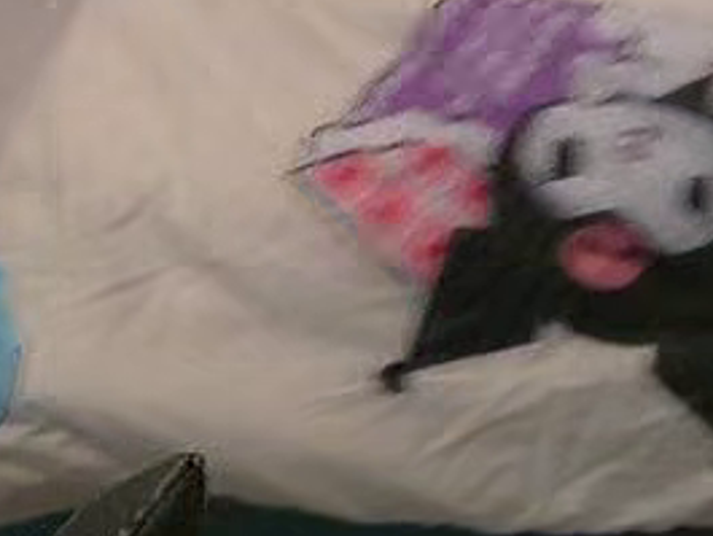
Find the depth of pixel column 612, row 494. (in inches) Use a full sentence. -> In camera coordinates, pixel column 612, row 494 has a depth of 21.8 in.
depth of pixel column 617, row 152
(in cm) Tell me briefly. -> The depth of pixel column 617, row 152 is 52.5 cm.
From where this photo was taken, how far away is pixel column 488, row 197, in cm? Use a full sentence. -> The z-distance from the camera to pixel column 488, row 197 is 52.9 cm.
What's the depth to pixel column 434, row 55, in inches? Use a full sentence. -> The range from the camera to pixel column 434, row 55 is 21.6 in.
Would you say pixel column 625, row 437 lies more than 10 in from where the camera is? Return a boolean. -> True
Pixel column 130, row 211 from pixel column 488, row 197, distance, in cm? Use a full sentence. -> Taking depth into account, pixel column 130, row 211 and pixel column 488, row 197 are 17.1 cm apart.
